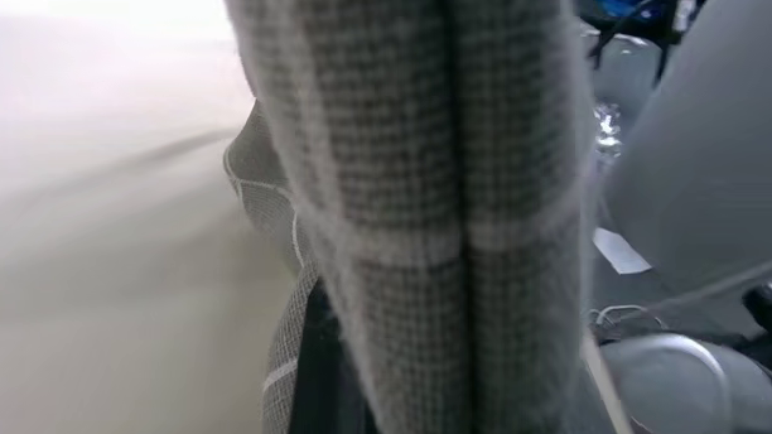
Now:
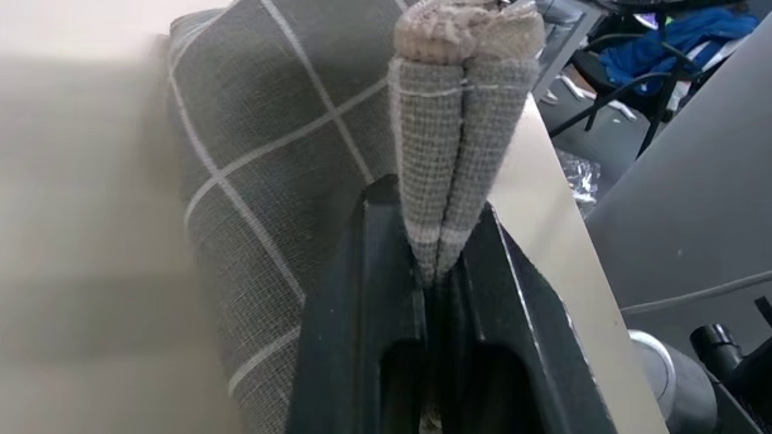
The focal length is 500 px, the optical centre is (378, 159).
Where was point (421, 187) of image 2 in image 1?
moved
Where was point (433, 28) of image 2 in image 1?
moved
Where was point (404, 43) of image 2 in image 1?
moved
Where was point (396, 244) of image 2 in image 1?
on the gripper
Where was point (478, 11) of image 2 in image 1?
moved
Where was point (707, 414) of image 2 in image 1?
out of view
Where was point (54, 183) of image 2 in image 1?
out of view
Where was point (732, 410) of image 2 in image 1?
out of view
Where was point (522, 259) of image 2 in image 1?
on the gripper
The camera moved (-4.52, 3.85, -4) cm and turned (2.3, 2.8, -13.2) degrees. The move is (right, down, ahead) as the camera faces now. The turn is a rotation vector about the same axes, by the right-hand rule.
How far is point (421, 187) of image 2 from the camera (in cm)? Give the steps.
Same point in image 1: it moved, so can't triangulate
Depth by eye ~ 6.2 cm
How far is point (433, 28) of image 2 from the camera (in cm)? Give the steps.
Same point in image 1: it moved, so can't triangulate
Depth by eye ~ 5.7 cm
